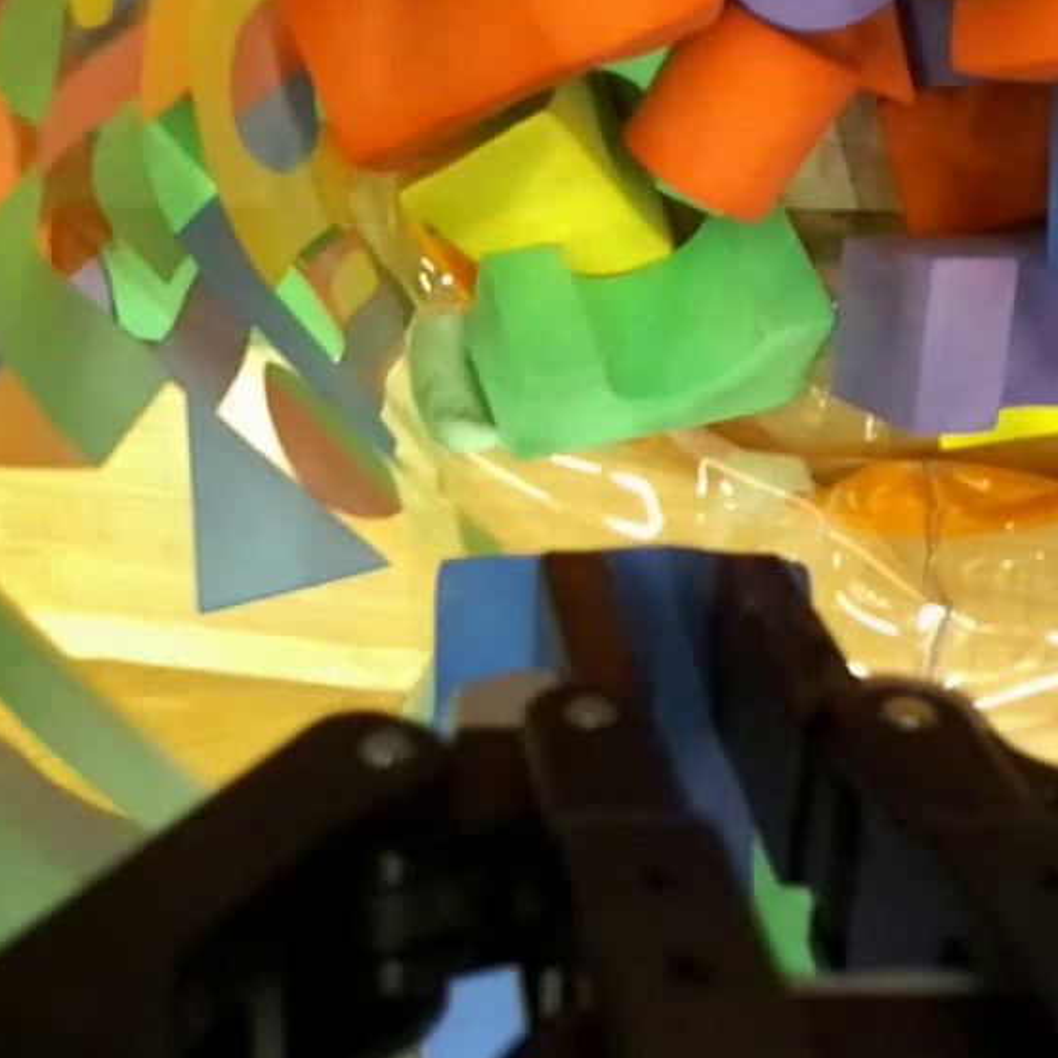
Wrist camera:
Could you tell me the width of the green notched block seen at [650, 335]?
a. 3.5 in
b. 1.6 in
b. 1.6 in
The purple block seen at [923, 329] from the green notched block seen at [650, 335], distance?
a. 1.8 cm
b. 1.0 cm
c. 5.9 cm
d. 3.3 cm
c. 5.9 cm
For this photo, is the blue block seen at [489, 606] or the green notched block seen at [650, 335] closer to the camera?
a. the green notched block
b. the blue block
b. the blue block
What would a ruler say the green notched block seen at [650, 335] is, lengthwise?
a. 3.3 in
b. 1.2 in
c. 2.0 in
a. 3.3 in
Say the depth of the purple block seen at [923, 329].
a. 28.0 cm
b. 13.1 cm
a. 28.0 cm
